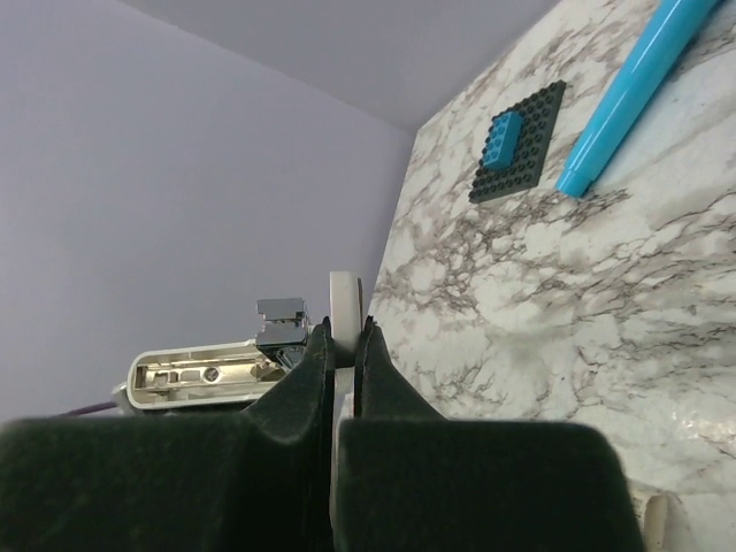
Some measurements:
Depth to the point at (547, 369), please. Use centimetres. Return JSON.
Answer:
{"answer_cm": 38.8}
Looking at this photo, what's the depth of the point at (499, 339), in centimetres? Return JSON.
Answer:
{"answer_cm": 46.5}
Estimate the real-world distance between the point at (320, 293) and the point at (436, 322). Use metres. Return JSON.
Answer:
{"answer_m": 0.325}
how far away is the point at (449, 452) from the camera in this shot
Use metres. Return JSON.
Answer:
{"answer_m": 0.033}
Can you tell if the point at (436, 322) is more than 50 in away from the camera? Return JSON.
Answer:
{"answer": false}
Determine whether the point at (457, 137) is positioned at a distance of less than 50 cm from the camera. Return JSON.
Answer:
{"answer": false}
